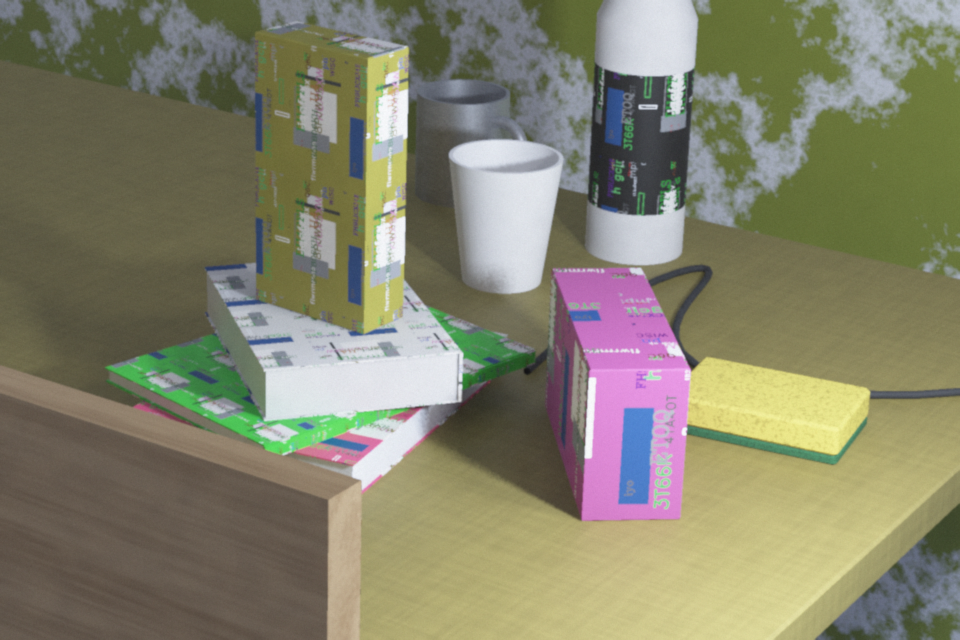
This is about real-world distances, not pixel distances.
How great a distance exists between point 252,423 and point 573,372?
19.6cm

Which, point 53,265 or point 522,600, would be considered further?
point 53,265

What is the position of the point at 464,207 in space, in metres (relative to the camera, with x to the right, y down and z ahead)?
(-0.011, -0.082, 1.681)

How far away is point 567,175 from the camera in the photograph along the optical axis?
2.329 metres

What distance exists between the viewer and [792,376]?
150.3 centimetres

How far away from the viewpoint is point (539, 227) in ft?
5.527

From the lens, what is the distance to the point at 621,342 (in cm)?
135.8

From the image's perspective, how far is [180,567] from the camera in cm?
85.7

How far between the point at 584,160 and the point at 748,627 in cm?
112.1

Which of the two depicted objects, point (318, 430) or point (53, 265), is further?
point (53, 265)

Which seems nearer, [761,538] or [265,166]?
[761,538]

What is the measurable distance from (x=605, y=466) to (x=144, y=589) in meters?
0.510

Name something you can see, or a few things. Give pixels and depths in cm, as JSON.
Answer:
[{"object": "box", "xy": [616, 394], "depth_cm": 132.4}, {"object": "book", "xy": [329, 355], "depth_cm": 140.0}]

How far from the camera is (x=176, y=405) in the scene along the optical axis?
4.641 feet

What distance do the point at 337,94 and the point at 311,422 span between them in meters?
0.199

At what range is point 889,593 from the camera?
2266 mm

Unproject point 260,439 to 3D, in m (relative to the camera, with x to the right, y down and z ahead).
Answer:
(-0.130, 0.071, 1.363)

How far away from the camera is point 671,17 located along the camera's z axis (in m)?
1.701
